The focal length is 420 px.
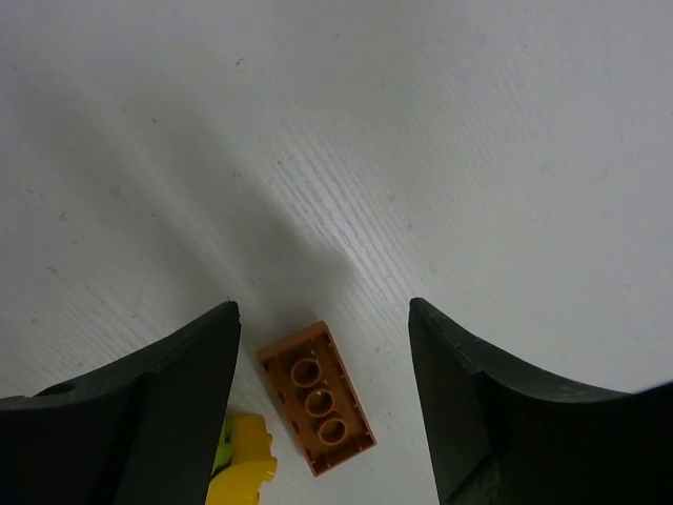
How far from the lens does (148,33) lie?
14.4cm

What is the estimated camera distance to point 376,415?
200 millimetres

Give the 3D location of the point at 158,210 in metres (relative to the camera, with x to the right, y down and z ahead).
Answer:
(-0.068, -0.017, 0.156)

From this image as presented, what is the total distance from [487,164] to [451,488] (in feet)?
0.464

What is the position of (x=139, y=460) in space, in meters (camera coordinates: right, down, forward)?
(-0.036, 0.037, 0.075)

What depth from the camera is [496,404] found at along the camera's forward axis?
0.221 feet

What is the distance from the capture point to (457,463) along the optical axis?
0.296 feet

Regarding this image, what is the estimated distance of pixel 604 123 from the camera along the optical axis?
0.204 meters

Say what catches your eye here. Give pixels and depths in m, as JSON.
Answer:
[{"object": "brown brick", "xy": [318, 398], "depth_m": 0.180}]

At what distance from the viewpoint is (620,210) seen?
8.57 inches

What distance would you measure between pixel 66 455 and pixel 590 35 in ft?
0.801

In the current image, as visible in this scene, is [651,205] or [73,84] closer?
[73,84]

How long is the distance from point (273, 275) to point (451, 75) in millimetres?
114

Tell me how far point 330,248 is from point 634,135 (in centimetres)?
16.9

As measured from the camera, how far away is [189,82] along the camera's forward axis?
0.495 feet

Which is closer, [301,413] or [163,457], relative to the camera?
[163,457]

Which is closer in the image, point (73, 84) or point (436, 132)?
point (73, 84)

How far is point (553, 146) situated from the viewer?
19.9 cm
